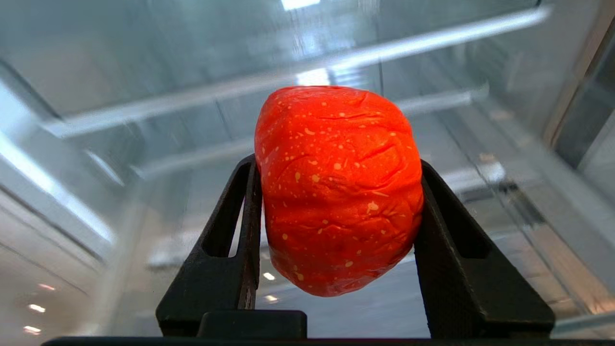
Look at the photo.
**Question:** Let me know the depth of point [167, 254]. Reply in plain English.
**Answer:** Relative to the camera, point [167, 254] sits at a depth of 39.0 centimeters.

